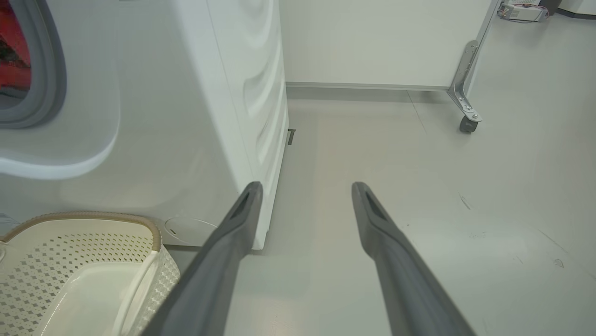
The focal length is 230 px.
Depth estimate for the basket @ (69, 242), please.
The basket @ (69, 242) appears at a camera distance of 37.2 cm.
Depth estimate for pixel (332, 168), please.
Pixel (332, 168) appears at a camera distance of 58.5 cm.
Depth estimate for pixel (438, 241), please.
Pixel (438, 241) appears at a camera distance of 44.1 cm.
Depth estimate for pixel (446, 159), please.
Pixel (446, 159) appears at a camera distance of 60.2 cm.
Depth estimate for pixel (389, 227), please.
Pixel (389, 227) appears at a camera distance of 7.9 cm.
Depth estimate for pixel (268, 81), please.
Pixel (268, 81) appears at a camera distance of 40.1 cm.
